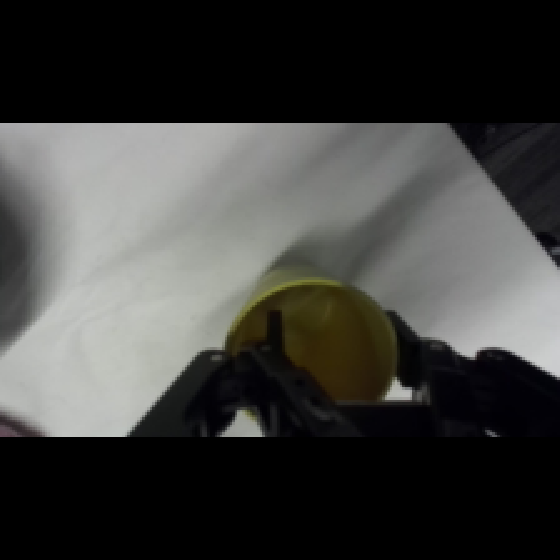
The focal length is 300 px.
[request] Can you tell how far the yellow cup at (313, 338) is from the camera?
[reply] 7.7 inches
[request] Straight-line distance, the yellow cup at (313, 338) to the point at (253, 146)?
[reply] 5.0 inches
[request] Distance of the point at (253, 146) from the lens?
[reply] 7.2 inches
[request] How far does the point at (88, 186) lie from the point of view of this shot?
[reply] 7.3 inches
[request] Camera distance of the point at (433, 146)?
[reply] 7.4 inches
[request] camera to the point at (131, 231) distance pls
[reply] 7.6 inches
